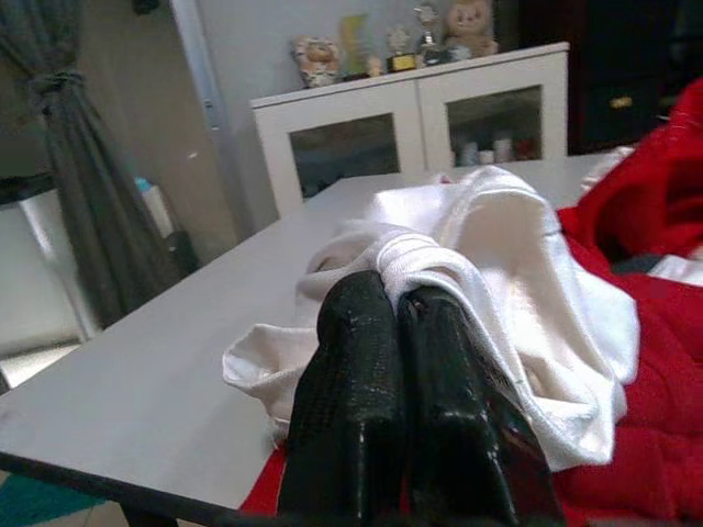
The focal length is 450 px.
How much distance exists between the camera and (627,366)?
0.161m

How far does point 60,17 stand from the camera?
106.3cm

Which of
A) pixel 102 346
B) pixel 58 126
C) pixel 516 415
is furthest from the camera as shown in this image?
pixel 58 126

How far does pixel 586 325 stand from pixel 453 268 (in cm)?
6.4

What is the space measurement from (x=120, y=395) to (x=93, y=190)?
106.2 centimetres

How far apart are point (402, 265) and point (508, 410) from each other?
1.37 inches

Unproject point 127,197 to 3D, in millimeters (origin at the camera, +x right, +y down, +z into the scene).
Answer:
(-612, -183, 1190)

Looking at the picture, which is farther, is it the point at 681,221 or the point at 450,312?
the point at 681,221

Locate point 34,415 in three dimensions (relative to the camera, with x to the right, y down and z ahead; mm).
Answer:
(-215, 101, 296)

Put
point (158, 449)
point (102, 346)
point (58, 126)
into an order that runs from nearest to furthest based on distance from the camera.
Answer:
point (158, 449) < point (102, 346) < point (58, 126)

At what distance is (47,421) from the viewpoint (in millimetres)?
287

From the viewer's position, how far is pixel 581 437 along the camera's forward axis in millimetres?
107

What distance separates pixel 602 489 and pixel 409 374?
12.5 centimetres

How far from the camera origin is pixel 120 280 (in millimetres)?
1243

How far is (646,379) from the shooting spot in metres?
0.165

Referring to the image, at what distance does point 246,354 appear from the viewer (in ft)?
0.512

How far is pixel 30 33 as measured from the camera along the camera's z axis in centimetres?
105.5

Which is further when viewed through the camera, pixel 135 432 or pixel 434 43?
pixel 434 43

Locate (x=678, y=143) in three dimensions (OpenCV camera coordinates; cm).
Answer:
(18.2, -6.9, 24.7)

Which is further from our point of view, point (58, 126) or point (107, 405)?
point (58, 126)

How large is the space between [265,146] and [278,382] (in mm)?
924

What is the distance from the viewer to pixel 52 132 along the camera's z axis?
3.665 ft

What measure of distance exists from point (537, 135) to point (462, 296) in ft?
3.864
